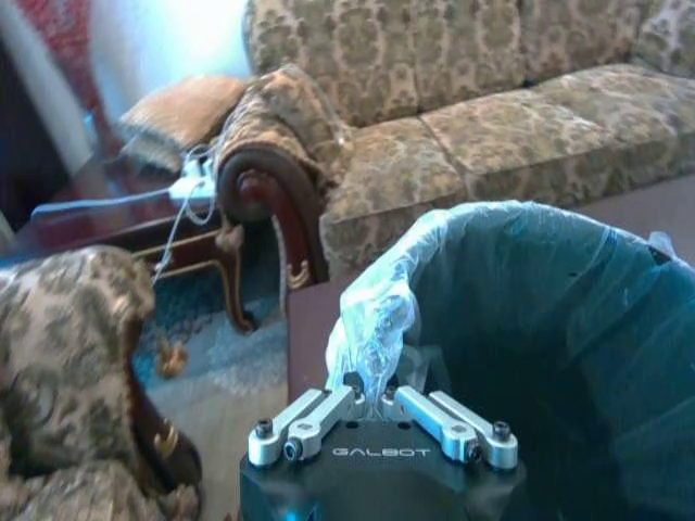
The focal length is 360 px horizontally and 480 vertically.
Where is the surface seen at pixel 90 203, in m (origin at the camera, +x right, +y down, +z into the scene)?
(-1.084, -0.185, 1.445)

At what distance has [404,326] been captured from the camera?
0.178 meters

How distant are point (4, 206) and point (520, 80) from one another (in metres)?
2.439

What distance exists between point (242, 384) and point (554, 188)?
1.306 metres

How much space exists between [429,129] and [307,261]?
2.367 feet

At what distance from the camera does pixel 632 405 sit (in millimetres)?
237

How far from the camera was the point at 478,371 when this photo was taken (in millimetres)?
270

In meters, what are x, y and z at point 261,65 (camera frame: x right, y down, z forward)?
(-0.415, -0.670, 1.590)

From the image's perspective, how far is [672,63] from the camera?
1556mm

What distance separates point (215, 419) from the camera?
4.310 feet

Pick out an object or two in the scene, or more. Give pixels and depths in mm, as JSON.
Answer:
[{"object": "bin", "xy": [542, 327], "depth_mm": 257}]

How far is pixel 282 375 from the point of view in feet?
4.588

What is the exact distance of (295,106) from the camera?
1.281m

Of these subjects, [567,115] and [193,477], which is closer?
[193,477]

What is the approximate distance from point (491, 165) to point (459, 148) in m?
0.163

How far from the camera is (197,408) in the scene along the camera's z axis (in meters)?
1.355

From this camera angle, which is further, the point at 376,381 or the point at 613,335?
the point at 613,335

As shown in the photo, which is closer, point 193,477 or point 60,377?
point 60,377
